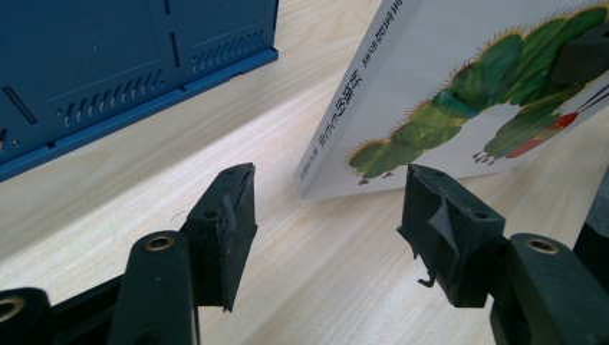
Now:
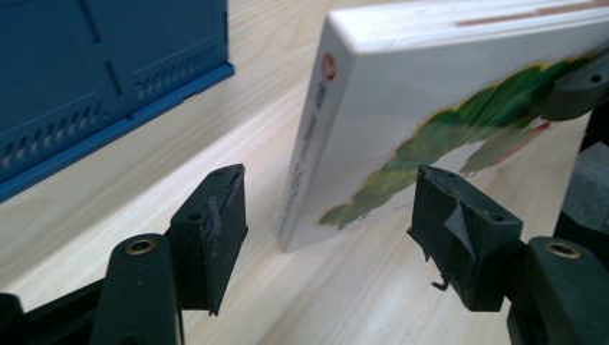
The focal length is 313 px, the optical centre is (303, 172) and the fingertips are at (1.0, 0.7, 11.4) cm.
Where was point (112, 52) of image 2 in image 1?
[178, 24]
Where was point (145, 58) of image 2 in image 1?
[204, 33]
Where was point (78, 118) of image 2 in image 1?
[141, 83]
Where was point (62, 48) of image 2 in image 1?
[139, 15]
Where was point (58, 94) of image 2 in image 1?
[129, 57]
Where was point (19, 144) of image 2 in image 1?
[91, 100]
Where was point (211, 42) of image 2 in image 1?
[261, 26]
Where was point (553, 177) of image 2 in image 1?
[583, 181]
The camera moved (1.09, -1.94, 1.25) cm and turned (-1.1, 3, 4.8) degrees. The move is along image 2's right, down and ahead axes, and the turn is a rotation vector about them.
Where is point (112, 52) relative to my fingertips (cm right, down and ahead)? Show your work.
Same point in image 1: (178, 24)
Lens distortion: small
Without the rotation = (178, 24) rotated by (1.1, -3, -4.8) degrees = (145, 25)
Parallax in x = 145 - 112 = 33 px
Pixels from centre = 145 - 303 = -158 px
Depth = (focal length · move right - pixels from centre · move ahead) / parallax = (313 · 1.09 - (-158) · 1.25) / 33 = (341.17 - (-197.5)) / 33 = 538.67 / 33 = 16.3 cm
Right of the camera ≈ -10.1 cm
Down from the camera ≈ -6.3 cm
Offset = (right, down, depth) - fingertips = (-10.1, -6.3, 16.3) - (1.0, 0.7, 11.4) = (-11.1, -7.0, 4.9) cm
Between the fingers? no
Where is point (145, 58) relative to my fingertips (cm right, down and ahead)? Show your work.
Same point in image 1: (204, 33)
Lens distortion: small
Without the rotation = (204, 33) rotated by (1.1, -3, -4.8) degrees = (173, 33)
Parallax in x = 173 - 145 = 28 px
Pixels from centre = 173 - 303 = -130 px
Depth = (focal length · move right - pixels from centre · move ahead) / parallax = (313 · 1.09 - (-130) · 1.25) / 28 = (341.17 - (-162.5)) / 28 = 503.67 / 28 = 18.0 cm
Right of the camera = (x - centre x) · depth / focal length = (145 - 303) · 18.0 / 313 = -9.1 cm
Down from the camera = (y - centre y) · depth / focal length = (58 - 172) · 18.0 / 313 = -6.6 cm
Offset = (right, down, depth) - fingertips = (-9.1, -6.6, 18.0) - (1.0, 0.7, 11.4) = (-10.1, -7.3, 6.6) cm
Between the fingers? no
